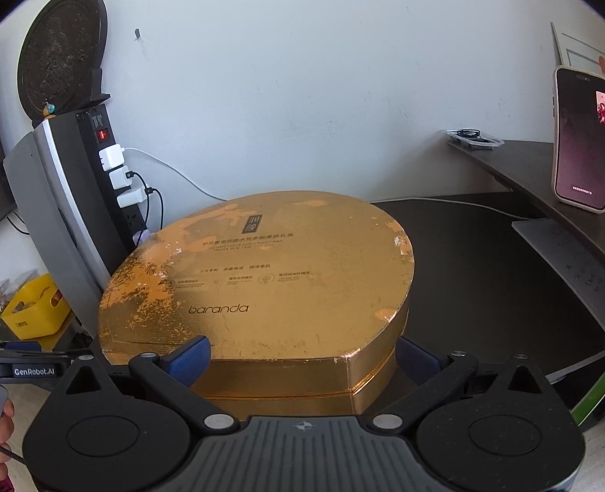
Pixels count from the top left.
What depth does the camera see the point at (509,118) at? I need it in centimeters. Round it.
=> 47 cm.
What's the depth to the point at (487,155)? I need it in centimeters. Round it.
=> 39 cm.
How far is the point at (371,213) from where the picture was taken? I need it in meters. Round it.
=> 0.34 m.
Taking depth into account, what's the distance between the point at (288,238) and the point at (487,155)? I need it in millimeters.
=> 361 mm.
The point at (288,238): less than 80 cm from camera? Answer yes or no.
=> Yes.
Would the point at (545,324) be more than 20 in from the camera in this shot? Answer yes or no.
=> No.
